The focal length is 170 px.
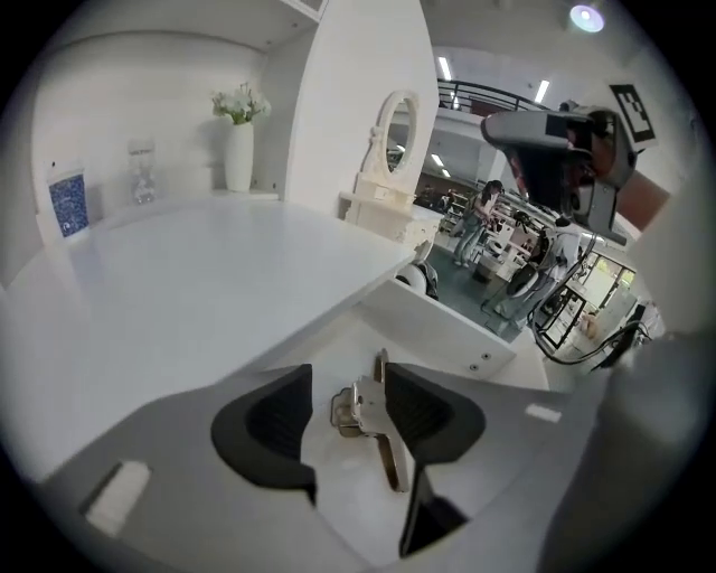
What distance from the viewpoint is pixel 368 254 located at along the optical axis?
219 millimetres

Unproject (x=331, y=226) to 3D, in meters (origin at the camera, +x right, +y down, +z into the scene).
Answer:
(-0.036, -0.100, 0.291)

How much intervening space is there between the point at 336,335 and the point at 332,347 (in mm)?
24

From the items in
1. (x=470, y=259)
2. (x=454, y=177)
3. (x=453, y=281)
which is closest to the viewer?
(x=453, y=281)

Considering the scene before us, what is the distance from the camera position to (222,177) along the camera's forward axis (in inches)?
15.91

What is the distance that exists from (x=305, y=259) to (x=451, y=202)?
4.66 metres

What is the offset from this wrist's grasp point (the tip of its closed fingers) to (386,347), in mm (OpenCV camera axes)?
(47, 51, 148)

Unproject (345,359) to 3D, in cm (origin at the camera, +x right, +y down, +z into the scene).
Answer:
(-1.0, 10.9, 22.5)

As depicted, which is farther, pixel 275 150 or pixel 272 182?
pixel 272 182

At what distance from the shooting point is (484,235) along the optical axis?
9.069ft

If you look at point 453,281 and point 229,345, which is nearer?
point 229,345

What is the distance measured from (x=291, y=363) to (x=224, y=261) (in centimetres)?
14.8

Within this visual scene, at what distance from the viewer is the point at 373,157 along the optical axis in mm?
891

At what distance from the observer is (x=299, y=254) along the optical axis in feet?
0.58

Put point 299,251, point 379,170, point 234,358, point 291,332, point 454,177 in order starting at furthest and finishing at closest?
point 454,177 > point 379,170 > point 299,251 > point 291,332 > point 234,358

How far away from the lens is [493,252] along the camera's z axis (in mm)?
2690

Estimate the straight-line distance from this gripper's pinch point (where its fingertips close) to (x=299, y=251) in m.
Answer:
0.14

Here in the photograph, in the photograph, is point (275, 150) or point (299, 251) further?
point (275, 150)

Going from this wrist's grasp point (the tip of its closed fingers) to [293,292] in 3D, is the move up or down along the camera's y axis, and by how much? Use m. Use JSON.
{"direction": "up", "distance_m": 0.046}

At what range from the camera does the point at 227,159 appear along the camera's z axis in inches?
12.64

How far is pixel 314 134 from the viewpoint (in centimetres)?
58.7

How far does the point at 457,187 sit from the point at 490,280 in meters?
2.47

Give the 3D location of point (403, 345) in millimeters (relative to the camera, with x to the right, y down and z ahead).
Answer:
(86, 106, 269)

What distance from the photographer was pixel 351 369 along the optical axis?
0.21 m

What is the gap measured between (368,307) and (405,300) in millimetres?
75

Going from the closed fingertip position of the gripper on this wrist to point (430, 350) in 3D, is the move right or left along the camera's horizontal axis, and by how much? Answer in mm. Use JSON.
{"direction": "right", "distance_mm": 124}

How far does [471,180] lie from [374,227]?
4.15m
